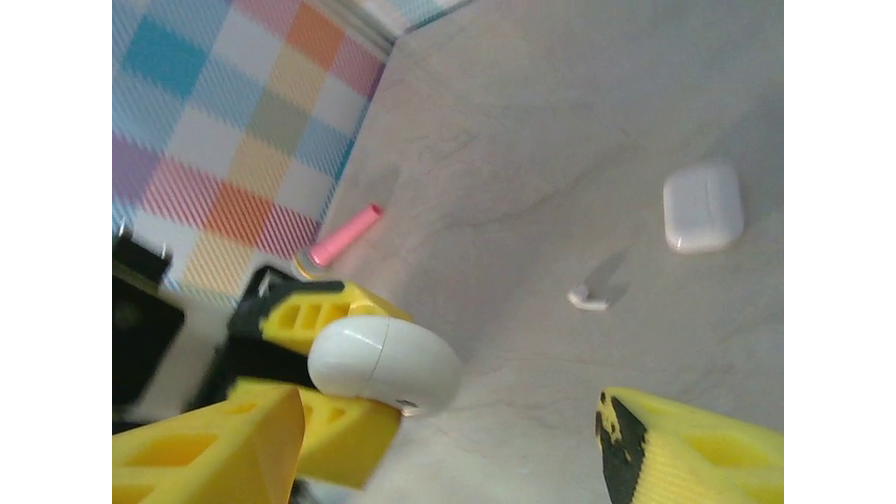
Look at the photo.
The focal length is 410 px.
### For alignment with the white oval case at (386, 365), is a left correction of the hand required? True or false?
True.

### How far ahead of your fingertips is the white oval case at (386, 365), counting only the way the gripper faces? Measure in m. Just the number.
0.023

